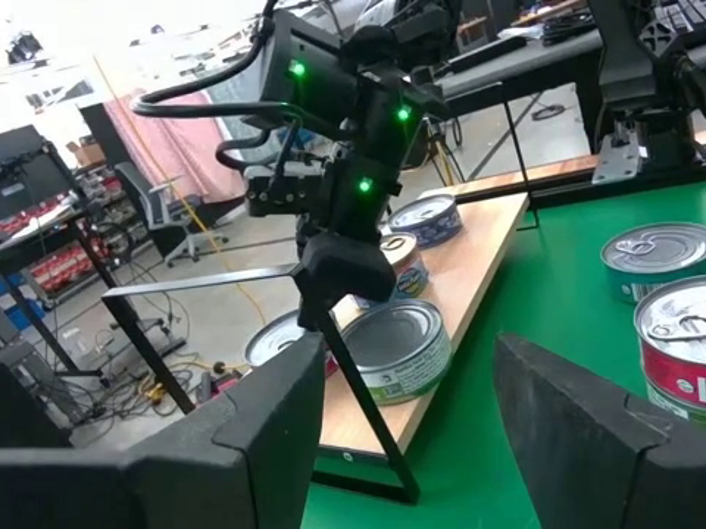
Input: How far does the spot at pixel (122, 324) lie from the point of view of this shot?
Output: The distance between the lens and the spot at pixel (122, 324) is 36cm.
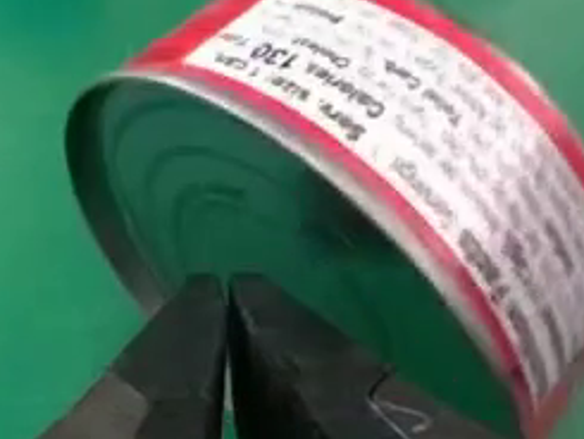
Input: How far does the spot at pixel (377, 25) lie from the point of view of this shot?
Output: The distance between the lens and the spot at pixel (377, 25) is 10cm.
